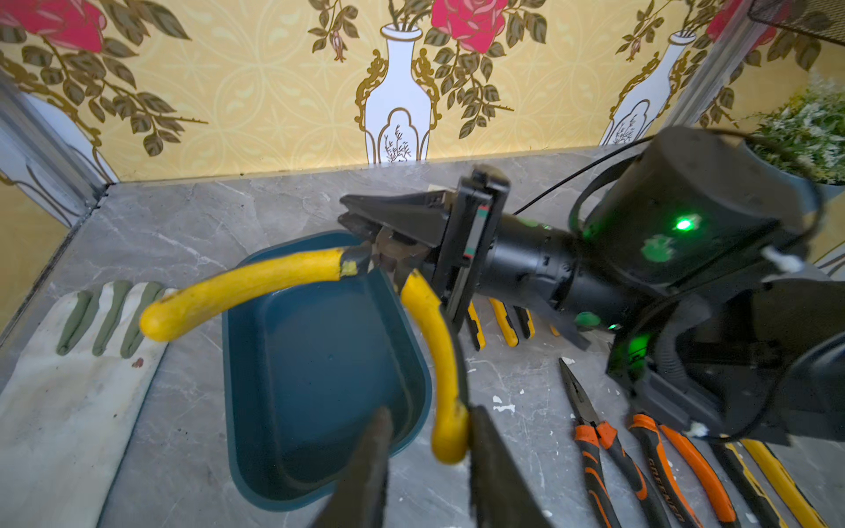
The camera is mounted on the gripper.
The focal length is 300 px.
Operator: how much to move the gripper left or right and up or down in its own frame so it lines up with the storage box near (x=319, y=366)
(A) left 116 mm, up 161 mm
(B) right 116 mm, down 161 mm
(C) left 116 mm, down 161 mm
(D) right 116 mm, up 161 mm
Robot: (C) left 116 mm, down 161 mm
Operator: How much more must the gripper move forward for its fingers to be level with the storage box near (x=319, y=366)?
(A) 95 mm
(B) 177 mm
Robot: (B) 177 mm
